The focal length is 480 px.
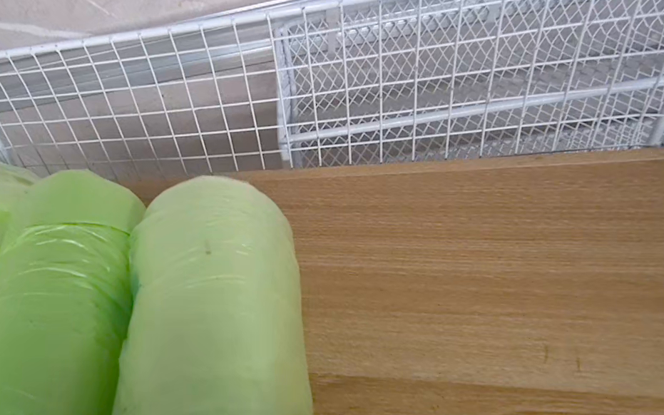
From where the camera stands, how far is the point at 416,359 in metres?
0.155

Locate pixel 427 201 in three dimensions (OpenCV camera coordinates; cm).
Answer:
(3.3, -0.2, 20.0)

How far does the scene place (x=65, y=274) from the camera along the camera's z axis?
0.392ft

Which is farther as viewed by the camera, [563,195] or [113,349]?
[563,195]

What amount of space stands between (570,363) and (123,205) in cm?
13.8

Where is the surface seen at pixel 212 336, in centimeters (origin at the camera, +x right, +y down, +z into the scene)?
(-2.6, 2.6, 10.0)

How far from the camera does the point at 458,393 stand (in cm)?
14.8

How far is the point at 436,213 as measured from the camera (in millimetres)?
196

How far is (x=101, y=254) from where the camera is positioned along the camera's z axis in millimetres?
129

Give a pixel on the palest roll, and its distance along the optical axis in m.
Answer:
[210,342], 0.099 m

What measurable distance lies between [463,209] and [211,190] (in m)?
0.100

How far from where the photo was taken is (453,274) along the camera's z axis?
0.177 metres

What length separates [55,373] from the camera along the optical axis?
0.101 metres

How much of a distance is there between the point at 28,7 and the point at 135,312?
0.293 metres

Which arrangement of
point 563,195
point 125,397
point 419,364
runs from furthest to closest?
point 563,195 → point 419,364 → point 125,397

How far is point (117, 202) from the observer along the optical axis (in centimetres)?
14.5

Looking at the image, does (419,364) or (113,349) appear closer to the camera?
(113,349)

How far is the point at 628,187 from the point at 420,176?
6.6 centimetres
